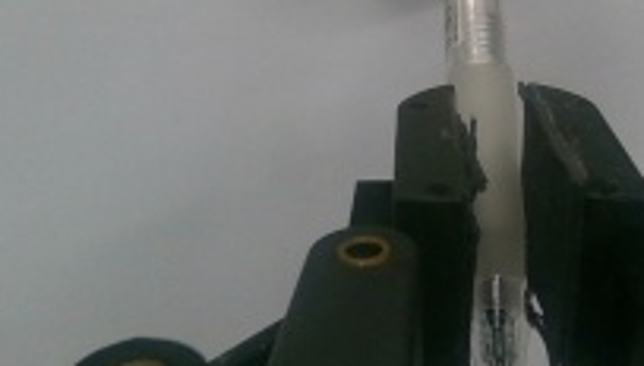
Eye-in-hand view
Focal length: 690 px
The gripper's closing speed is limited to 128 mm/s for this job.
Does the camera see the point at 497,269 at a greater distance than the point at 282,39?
No.

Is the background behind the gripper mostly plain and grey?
Yes, the background is mostly plain grey.

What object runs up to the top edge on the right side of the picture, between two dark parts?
A clear pen

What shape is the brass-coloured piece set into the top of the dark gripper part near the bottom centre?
It is shaped like a ring.

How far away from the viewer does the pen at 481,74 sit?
10 centimetres.

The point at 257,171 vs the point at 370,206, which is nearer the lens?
The point at 370,206.

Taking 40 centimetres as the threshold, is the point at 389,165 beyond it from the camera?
No.

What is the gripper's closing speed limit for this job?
128 mm/s

